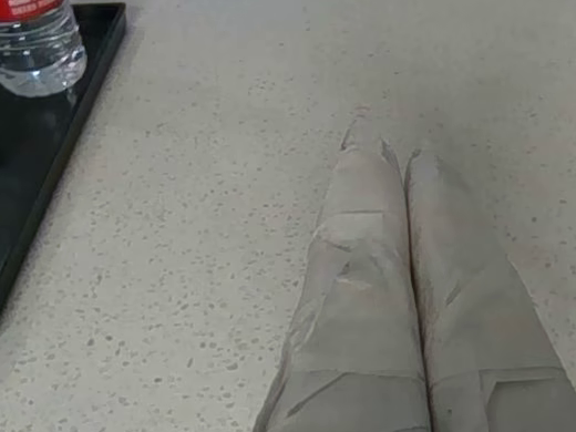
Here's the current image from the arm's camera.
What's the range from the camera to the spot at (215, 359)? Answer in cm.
33 cm.
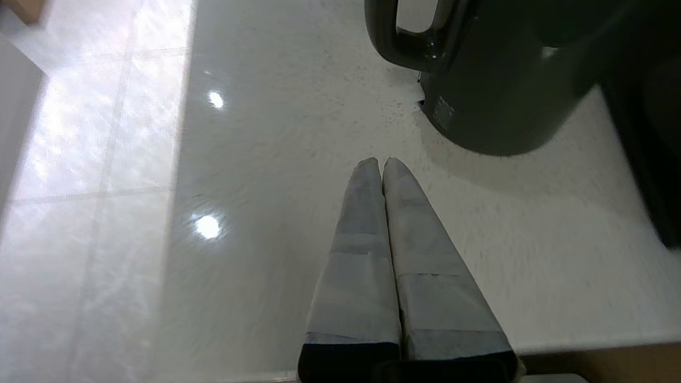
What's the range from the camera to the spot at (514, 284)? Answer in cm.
31 cm.
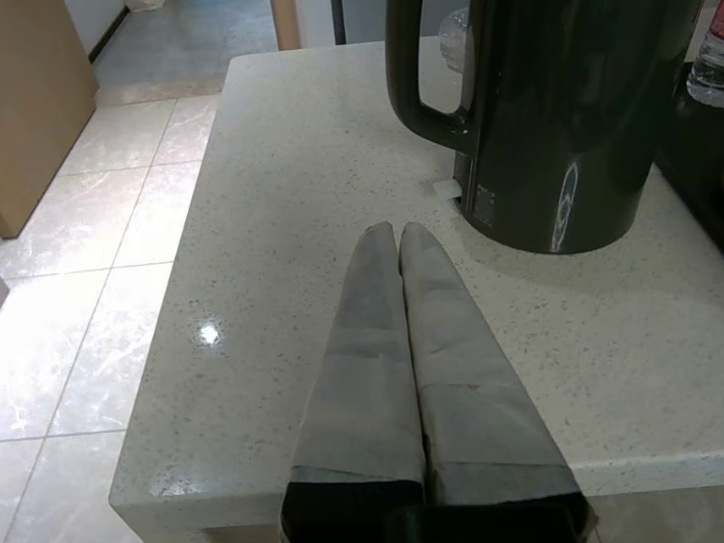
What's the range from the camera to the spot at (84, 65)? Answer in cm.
289 cm.
